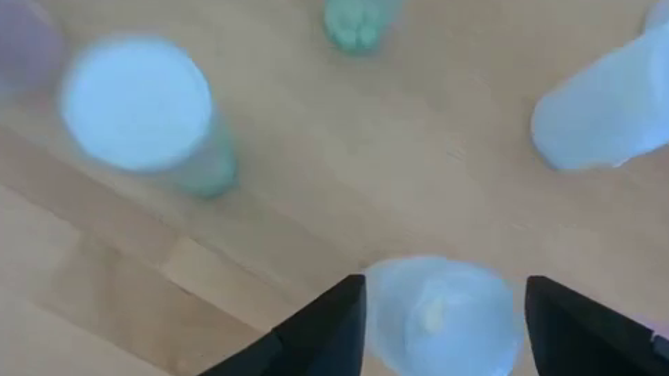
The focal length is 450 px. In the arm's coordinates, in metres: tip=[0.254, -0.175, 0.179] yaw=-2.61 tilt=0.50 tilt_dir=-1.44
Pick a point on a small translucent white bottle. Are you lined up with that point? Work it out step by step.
Small translucent white bottle: at (447, 321)
Where the gripper would land: (443, 301)
Offset right in the image ≈ -0.001 m
Offset up in the image ≈ -0.004 m
Image right, in the arm's axes = (cos(yaw), sin(yaw)) = (cos(-2.61), sin(-2.61)) = (-0.862, -0.507)
Image up, in the arm's axes = (-sin(yaw), cos(yaw)) = (0.507, -0.862)
Move = offset right × image right + offset up × image up = -0.001 × (-0.862, -0.507) + (-0.004) × (0.507, -0.862) = (-0.001, 0.004) m
Goal = tip + move = (0.254, -0.175) + (-0.001, 0.004) = (0.253, -0.171) m
Length of the move = √((-0.001)² + 0.004²) = 0.004 m
Lined up (within 0.02 m)? 0.004 < 0.02, so yes
